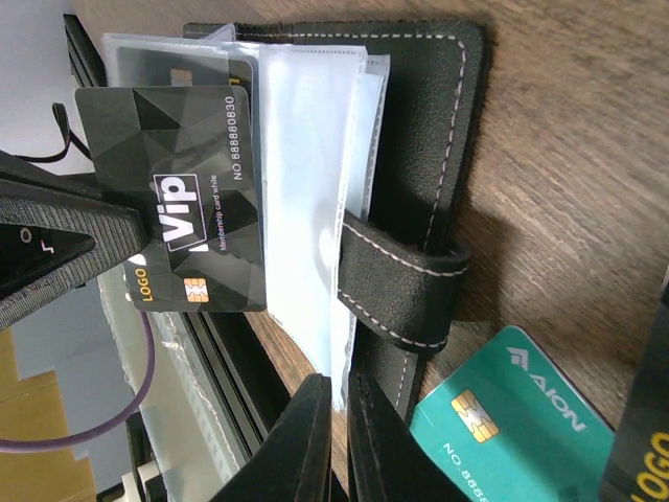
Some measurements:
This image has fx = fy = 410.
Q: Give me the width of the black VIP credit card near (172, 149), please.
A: Just about 5.1 cm.
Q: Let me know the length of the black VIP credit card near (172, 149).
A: About 8.4 cm, I think.
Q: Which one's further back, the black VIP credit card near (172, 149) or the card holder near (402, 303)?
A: The black VIP credit card is the farther one.
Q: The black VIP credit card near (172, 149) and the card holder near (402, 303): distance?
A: Straight line: 9.7 cm.
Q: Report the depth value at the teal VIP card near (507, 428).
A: It's roughly 8.8 cm from the lens.
